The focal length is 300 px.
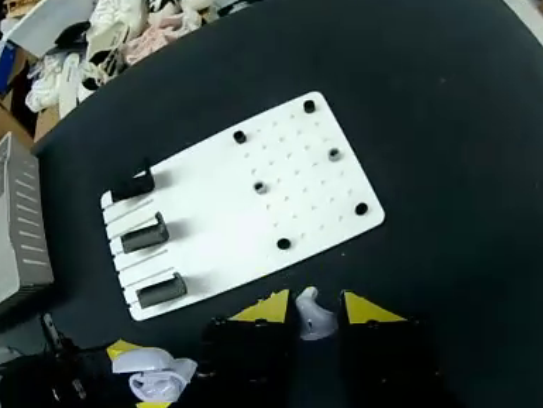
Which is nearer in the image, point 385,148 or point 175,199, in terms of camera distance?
point 385,148

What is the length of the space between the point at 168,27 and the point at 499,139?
73.6 cm

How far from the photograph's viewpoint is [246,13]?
36.4 centimetres

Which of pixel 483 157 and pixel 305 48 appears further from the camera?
pixel 305 48

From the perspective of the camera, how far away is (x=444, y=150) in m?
0.276

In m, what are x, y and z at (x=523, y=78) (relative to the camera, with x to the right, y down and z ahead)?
(0.336, -0.168, 0.267)

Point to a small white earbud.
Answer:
(309,315)

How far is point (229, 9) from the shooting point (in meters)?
1.138

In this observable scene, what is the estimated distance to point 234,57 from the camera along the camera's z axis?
1.143 ft

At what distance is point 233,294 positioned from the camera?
0.963 feet

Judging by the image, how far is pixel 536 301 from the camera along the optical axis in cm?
22.4

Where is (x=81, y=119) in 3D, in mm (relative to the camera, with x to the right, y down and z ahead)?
(-307, -123, 389)

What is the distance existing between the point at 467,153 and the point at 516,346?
0.236 metres

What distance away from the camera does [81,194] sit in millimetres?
359

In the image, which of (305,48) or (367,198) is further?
(305,48)

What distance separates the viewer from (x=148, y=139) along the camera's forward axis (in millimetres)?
349

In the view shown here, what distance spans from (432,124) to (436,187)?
0.072m

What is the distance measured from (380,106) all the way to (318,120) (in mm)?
73
